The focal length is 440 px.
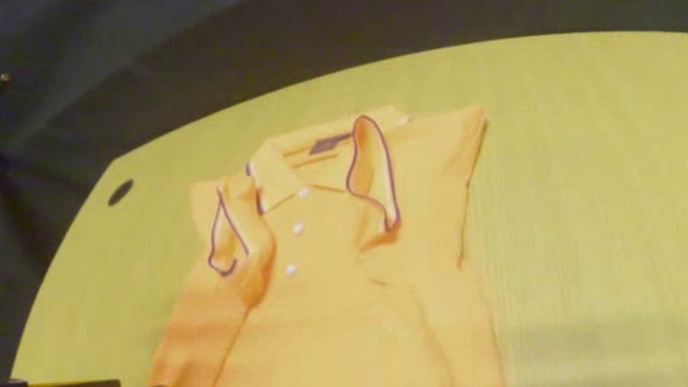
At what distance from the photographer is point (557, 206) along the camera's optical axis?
27.7cm

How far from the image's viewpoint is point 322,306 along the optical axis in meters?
0.287

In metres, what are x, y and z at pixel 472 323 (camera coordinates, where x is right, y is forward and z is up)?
(0.072, 0.223, -0.083)

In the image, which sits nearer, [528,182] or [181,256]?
[528,182]

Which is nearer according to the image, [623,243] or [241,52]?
[623,243]

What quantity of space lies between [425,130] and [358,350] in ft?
0.763

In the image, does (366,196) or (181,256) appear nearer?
(366,196)

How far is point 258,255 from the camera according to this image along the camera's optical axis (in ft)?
1.130

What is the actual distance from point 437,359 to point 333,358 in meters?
0.069

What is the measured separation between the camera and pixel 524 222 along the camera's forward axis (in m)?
0.277

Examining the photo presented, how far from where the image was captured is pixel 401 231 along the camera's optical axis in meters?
0.306

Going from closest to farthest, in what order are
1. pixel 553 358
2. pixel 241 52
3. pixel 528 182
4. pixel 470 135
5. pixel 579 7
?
pixel 553 358
pixel 528 182
pixel 470 135
pixel 579 7
pixel 241 52

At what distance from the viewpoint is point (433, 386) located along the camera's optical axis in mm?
203

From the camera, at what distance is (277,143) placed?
51.2 cm

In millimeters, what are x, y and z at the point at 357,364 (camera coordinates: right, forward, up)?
(5, 236, -114)

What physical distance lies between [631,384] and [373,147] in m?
0.297

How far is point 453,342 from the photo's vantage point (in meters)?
0.219

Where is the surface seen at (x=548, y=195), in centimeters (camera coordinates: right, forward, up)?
(14.7, 28.9, 0.3)

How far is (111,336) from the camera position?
385 millimetres

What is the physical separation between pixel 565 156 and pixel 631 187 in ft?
0.216

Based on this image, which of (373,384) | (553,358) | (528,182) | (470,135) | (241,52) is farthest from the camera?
(241,52)

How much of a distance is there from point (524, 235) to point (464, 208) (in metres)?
0.054

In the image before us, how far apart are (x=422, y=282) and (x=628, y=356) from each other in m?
0.137
